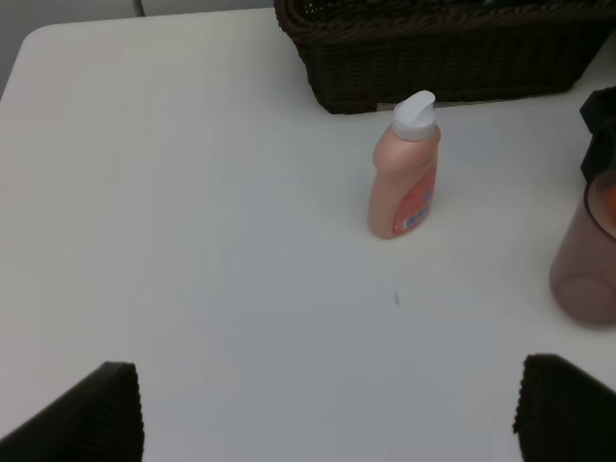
nearer item, point (42, 89) vs point (315, 29): Point (315, 29).
point (55, 242) distance from point (422, 269): 11.3in.
real distance point (413, 314) to point (315, 29): 9.2in.
camera range to point (422, 269): 17.3in.
measured depth of point (55, 242): 18.4in.
point (555, 211) z-depth: 18.6in.
